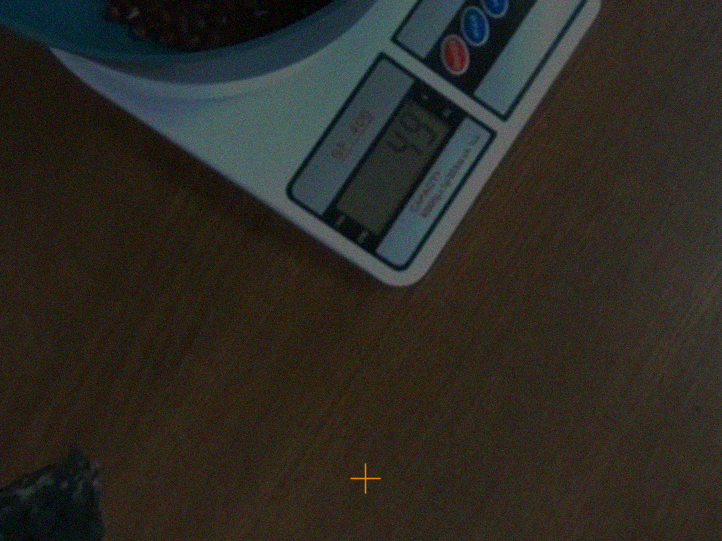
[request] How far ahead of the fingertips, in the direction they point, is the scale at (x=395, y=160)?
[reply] 0.196m.
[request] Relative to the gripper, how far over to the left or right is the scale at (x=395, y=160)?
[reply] Left by 0.017m.
